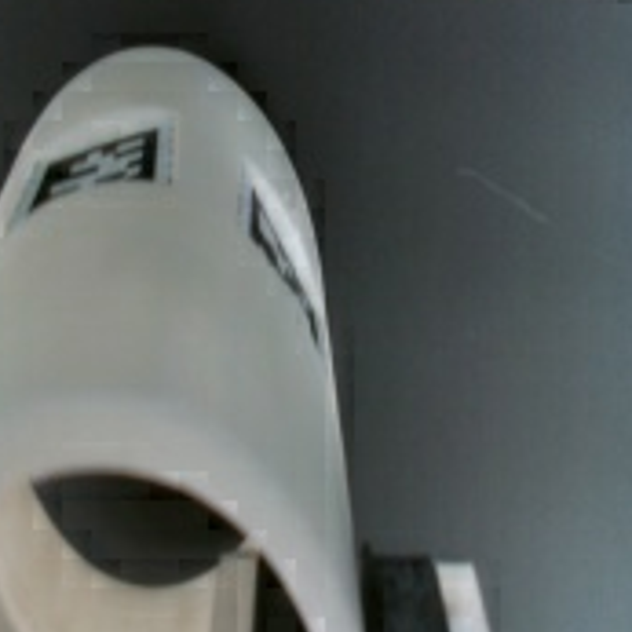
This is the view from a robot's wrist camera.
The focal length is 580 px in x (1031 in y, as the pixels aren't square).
Looking at the spot at (213, 118) and the spot at (513, 469), the camera sits closer to the spot at (213, 118).
The distance from the spot at (542, 334) to the spot at (100, 502) is 13 cm.
The range from the camera to the spot at (557, 268) is 16 cm.
From the camera's viewpoint, the farther of the spot at (100, 502) and the spot at (275, 505) is the spot at (100, 502).
The vector from the spot at (557, 268) to the spot at (513, 469) has a length of 3 cm.
The spot at (275, 505) and the spot at (345, 239) are 10 cm apart.
Seen from the camera, the spot at (542, 334) lies at a depth of 16 cm.
